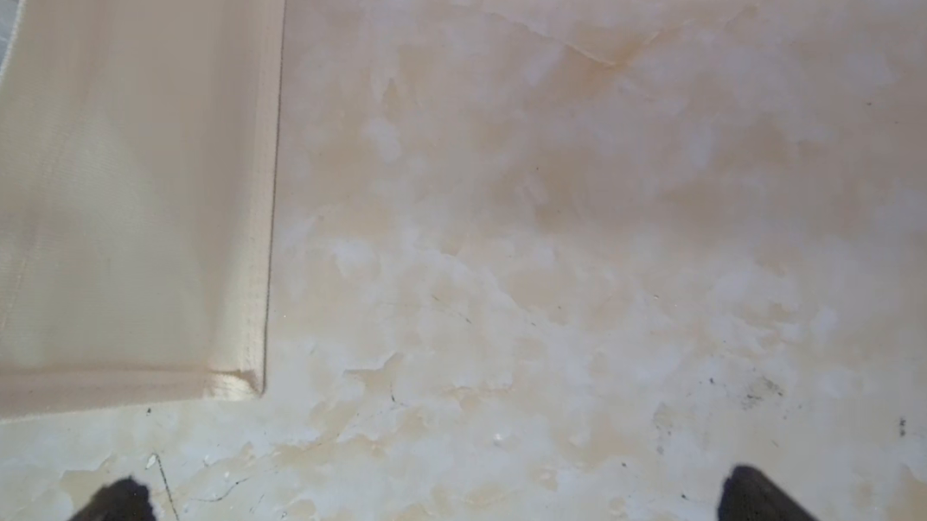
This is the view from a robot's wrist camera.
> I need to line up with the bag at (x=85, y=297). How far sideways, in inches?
5.0 in left
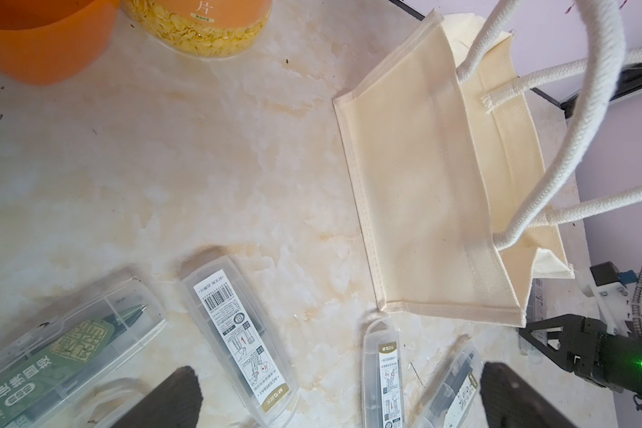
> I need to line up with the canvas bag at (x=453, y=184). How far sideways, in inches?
3.6 in right
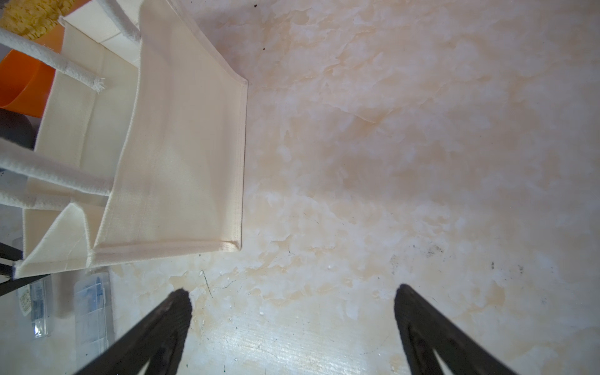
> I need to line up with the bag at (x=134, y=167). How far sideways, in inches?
4.9 in left
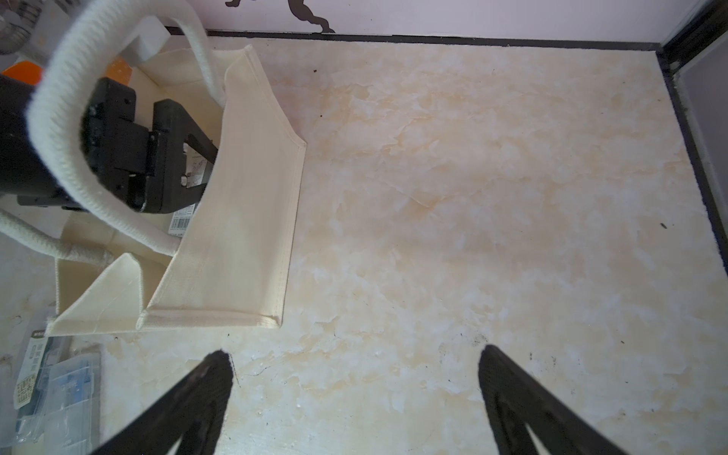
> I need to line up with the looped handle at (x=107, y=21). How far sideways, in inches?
3.6 in left
